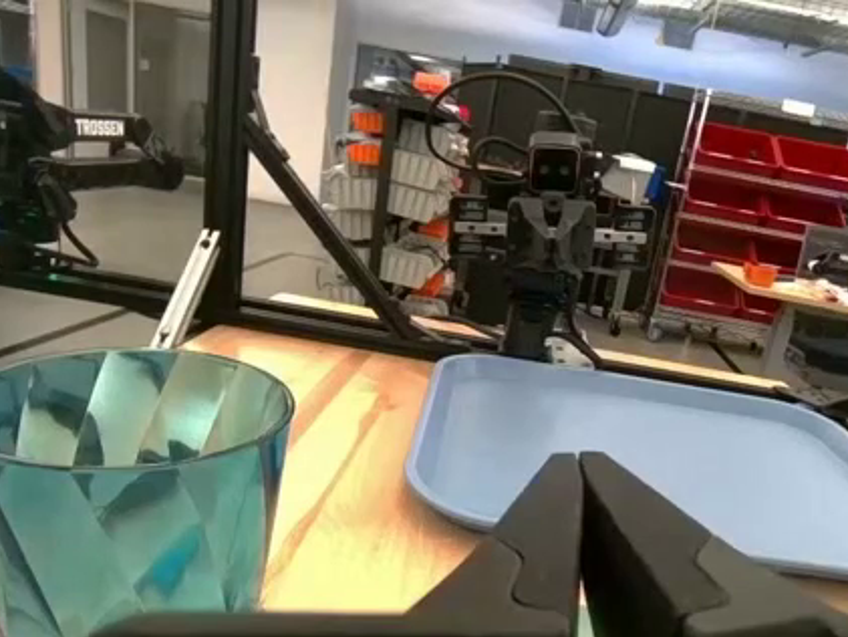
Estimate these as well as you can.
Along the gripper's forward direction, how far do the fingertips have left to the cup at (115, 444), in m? 0.097 meters
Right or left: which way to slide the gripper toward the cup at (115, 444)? Left
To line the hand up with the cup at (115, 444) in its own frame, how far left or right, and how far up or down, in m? Left: 0.142 meters / down: 0.045 meters
